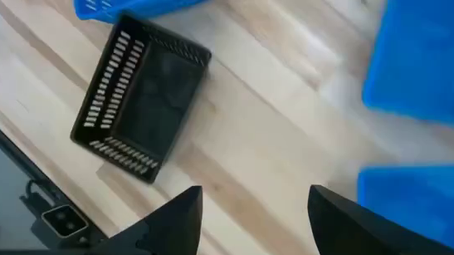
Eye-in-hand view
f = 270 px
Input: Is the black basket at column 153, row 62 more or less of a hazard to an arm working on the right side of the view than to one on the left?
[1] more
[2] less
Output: [2]
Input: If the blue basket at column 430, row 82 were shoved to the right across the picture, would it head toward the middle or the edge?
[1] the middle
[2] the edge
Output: [2]
